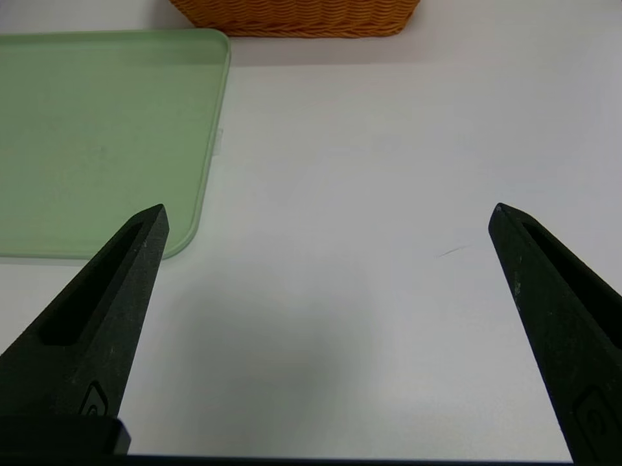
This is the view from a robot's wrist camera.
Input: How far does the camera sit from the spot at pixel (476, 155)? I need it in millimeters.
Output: Roughly 369 millimeters
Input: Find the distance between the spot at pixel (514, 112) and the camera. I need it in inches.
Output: Roughly 15.3 inches
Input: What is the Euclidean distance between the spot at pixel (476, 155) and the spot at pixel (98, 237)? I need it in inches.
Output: Roughly 12.9 inches
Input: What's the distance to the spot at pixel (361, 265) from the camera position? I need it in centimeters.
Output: Roughly 32.4 centimeters
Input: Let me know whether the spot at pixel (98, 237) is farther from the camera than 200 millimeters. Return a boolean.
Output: True
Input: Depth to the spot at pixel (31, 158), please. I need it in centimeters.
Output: Roughly 38.0 centimeters
